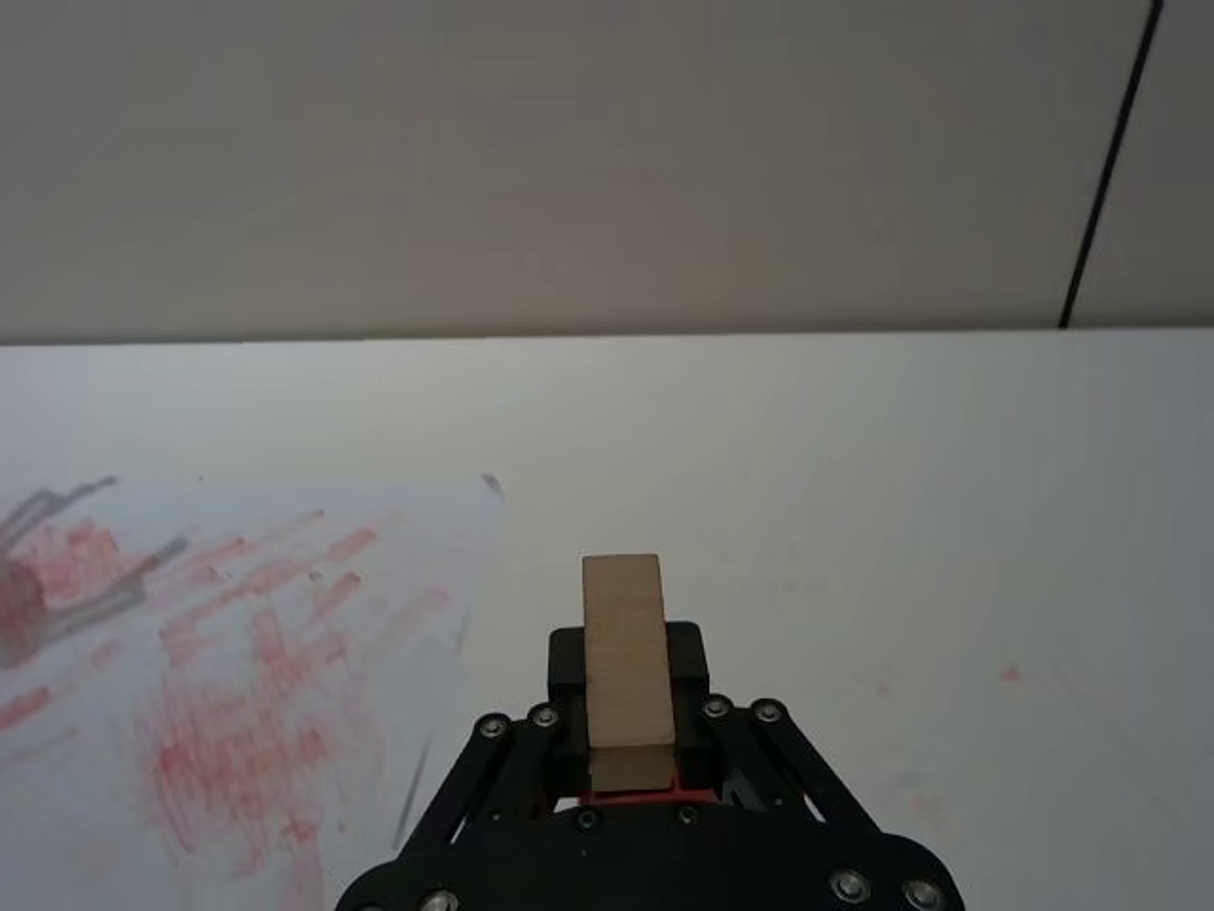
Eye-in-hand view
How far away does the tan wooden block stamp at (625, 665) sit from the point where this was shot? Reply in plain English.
By my estimate, the tan wooden block stamp at (625, 665) is 5.9 in from the camera.
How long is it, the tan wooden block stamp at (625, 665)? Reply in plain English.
In the real world, the longest dimension of the tan wooden block stamp at (625, 665) is about 1.9 in.
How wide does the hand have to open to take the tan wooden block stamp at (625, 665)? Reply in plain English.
Edge to edge, the tan wooden block stamp at (625, 665) spans 0.6 in.
